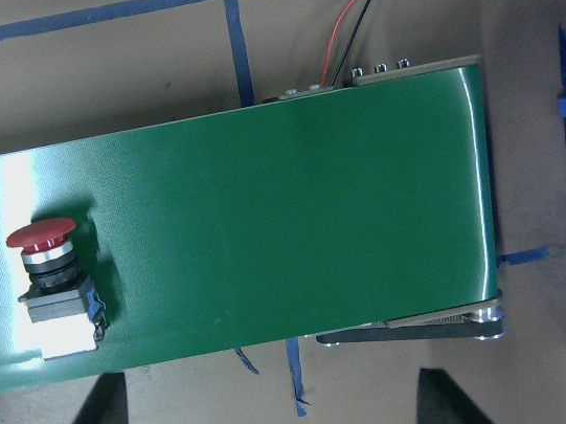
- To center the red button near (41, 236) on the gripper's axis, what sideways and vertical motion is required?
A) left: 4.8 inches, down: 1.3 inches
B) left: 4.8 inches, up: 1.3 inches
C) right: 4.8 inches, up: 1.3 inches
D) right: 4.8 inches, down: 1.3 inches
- B)
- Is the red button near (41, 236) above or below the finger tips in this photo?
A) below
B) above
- B)
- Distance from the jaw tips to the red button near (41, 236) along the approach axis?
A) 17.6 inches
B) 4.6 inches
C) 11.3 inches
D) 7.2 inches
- B)
